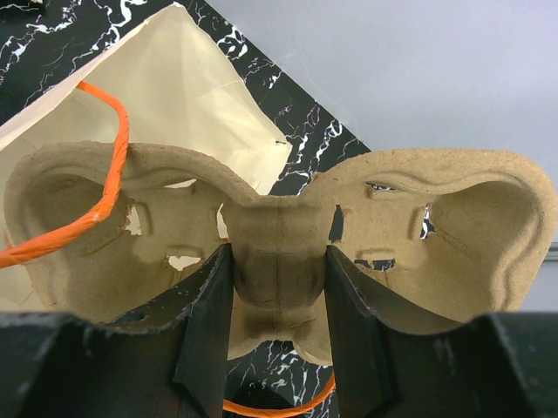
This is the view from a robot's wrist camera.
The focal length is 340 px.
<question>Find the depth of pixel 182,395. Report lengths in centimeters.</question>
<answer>7.3 centimeters</answer>
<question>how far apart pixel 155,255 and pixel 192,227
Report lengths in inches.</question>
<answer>1.1 inches</answer>
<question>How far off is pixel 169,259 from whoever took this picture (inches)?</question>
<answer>6.9 inches</answer>
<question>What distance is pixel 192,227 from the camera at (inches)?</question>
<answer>6.4 inches</answer>
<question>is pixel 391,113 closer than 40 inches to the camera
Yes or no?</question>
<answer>yes</answer>
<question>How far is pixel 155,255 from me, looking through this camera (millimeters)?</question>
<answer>171 millimeters</answer>
